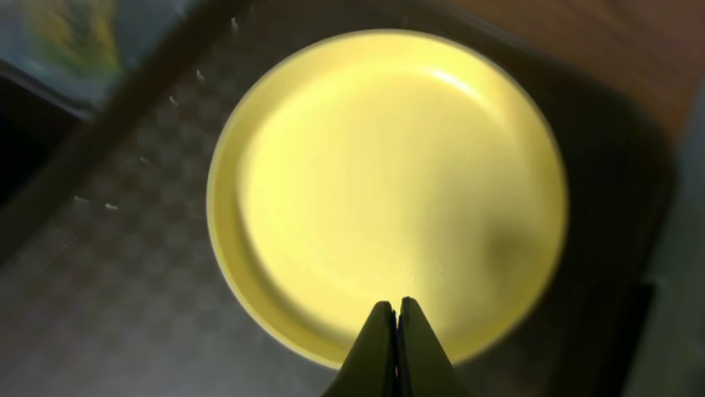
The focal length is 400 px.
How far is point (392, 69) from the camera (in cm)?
24.2
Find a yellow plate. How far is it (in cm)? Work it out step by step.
Location: (387, 191)
Edge pixels: (207, 205), (565, 190)
Apparent size = sqrt((565 - 207)^2 + (205 - 190)^2) = 358 px
True size ≈ 18.9 cm
Distance from the camera = focal length * true size / apparent size = 400 * 18.9 / 358 = 21.1 cm
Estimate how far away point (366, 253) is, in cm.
21.5
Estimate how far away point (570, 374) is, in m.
0.200
